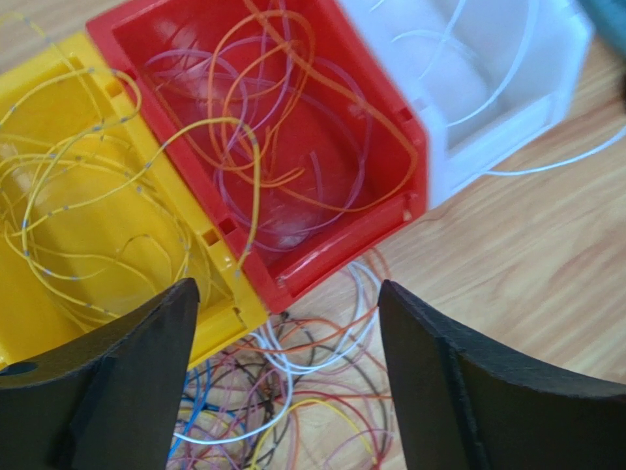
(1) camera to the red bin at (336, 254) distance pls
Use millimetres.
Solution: 257 millimetres.
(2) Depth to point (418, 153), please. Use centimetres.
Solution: 24 centimetres.
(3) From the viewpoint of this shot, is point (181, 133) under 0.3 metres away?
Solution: Yes.
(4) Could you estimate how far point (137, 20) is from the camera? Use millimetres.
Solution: 208 millimetres.
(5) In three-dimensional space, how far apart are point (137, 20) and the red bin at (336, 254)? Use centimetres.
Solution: 17 centimetres.
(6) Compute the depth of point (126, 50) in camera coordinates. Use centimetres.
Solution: 22 centimetres.
